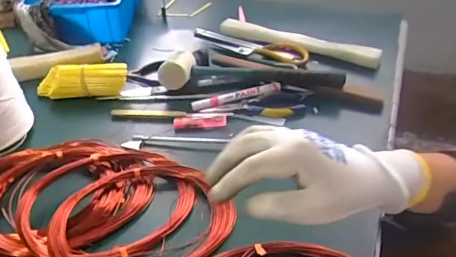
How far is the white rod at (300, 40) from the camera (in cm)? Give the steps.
Edges: (221, 23), (381, 60)
Real size across the view ≈ 30.1 cm
Size in pixels = √((381 − 221)² + (60 − 23)²) = 164 px
Focal length ≈ 460 px
Distance = focal length × real size ÷ size in pixels = 460 × 30.1 ÷ 164 = 84.4 cm
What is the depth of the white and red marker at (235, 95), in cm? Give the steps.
Edges: (191, 107), (281, 86)
Real size across the view ≈ 14.2 cm
Size in pixels = √((281 − 191)² + (107 − 86)²) = 92 px
Distance = focal length × real size ÷ size in pixels = 460 × 14.2 ÷ 92 = 71.0 cm
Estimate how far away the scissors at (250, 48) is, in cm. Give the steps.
Edges: (194, 35), (309, 56)
Real size across the view ≈ 21.4 cm
Size in pixels = √((309 − 194)² + (56 − 35)²) = 117 px
Distance = focal length × real size ÷ size in pixels = 460 × 21.4 ÷ 117 = 84.1 cm
